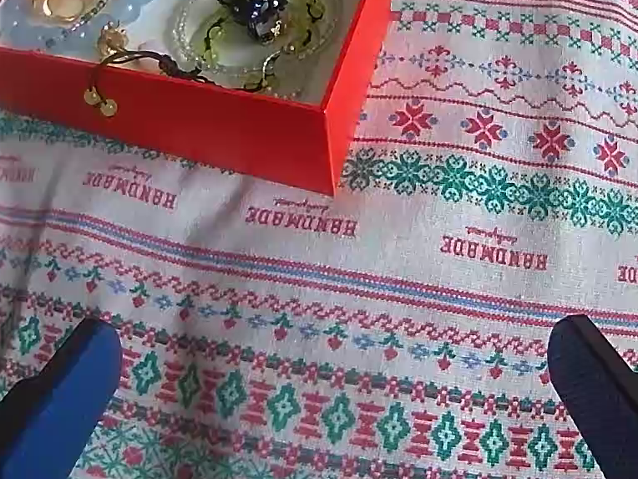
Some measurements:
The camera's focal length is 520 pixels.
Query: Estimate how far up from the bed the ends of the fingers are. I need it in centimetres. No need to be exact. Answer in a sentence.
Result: The fingertips are 5 centimetres off the bed.
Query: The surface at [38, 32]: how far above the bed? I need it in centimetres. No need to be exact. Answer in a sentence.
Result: The surface at [38, 32] is 4 centimetres above the bed.
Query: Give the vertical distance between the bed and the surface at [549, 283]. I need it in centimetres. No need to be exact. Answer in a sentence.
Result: Relative to the bed, the height of the surface at [549, 283] is 0 centimetres.
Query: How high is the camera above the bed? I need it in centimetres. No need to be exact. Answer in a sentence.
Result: The camera is 18 centimetres above the bed.
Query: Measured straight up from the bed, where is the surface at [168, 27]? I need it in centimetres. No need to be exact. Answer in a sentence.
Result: The surface at [168, 27] is 3 centimetres above the bed.
